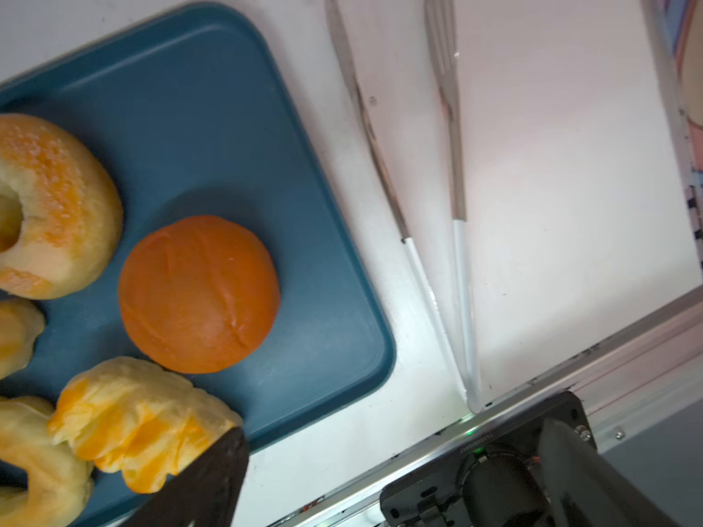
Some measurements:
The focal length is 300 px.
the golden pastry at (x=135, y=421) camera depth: 7.7 inches
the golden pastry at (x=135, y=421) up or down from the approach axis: Down
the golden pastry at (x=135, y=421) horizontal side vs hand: Left
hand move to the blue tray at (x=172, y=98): 5.9 inches left, 3.7 inches up, 6.5 inches forward
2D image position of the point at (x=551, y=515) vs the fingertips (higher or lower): Lower
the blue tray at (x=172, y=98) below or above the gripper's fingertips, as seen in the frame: Above
